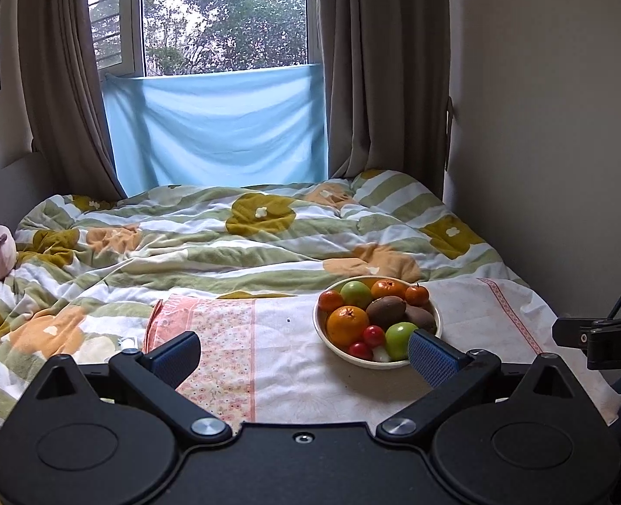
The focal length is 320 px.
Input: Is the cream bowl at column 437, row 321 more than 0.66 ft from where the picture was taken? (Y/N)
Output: Y
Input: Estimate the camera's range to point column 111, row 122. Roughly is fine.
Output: Close to 5 ft.
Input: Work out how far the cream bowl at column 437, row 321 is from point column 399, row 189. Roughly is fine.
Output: roughly 3 ft
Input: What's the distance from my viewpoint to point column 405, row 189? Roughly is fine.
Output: Roughly 4 ft from the viewpoint.
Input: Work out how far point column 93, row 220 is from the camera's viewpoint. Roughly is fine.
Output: 4 ft.
